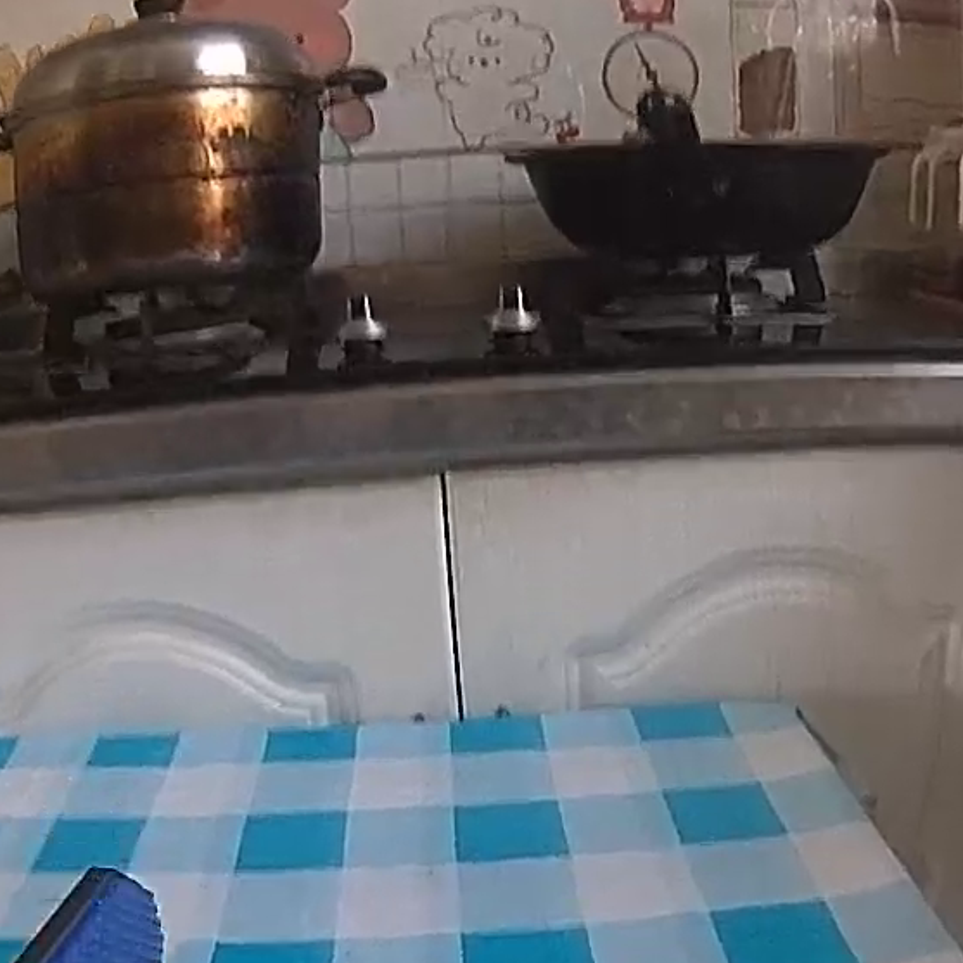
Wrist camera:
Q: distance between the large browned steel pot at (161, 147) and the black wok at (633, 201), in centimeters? 34.4
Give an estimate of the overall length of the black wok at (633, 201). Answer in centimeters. 25.5
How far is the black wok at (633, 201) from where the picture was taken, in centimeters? 74.7
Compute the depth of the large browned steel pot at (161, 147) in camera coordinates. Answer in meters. 0.659
